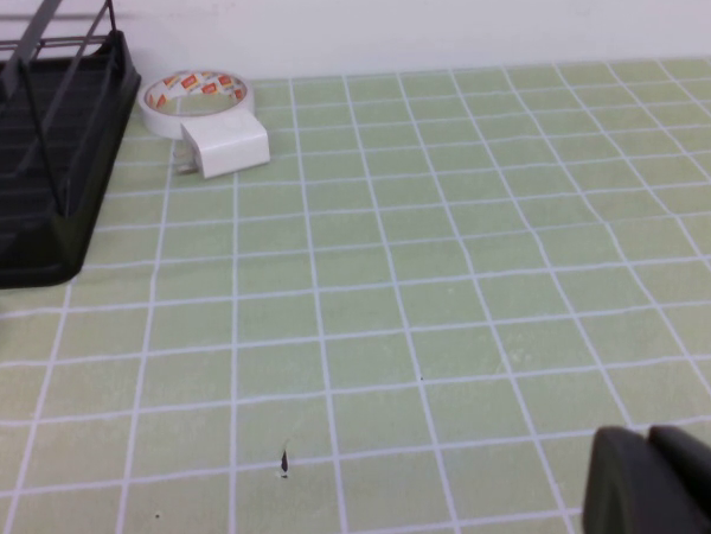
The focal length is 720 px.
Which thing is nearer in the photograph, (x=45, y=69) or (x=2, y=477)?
(x=2, y=477)

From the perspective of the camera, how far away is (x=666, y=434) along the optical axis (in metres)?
0.11

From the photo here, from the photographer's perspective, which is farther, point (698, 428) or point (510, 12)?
point (510, 12)

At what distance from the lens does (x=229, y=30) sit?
0.63m

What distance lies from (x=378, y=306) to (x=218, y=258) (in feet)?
0.36

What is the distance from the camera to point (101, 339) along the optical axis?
39.7cm

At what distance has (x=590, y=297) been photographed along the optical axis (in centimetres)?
42.2

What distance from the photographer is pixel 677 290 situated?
42.8cm

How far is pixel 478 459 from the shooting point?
0.34 m

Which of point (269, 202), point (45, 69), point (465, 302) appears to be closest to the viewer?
point (465, 302)

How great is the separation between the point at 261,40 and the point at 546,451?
0.45 m

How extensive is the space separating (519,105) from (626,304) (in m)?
0.25

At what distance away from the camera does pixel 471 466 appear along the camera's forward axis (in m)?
0.33

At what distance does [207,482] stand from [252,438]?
0.03m

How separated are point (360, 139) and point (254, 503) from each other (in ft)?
1.07

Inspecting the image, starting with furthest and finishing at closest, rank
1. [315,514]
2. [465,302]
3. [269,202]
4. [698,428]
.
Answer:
[269,202], [465,302], [698,428], [315,514]

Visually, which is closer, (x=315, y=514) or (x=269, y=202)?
(x=315, y=514)

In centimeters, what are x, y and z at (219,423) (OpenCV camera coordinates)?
(-6.7, 7.7, 35.2)

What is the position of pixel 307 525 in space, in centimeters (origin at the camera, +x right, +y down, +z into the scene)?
(-2.1, 11.2, 31.0)

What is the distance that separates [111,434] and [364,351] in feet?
0.44

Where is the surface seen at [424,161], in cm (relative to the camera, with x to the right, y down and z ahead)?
(5.2, -7.9, 54.1)

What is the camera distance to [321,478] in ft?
1.07

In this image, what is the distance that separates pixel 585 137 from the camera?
22.36 inches
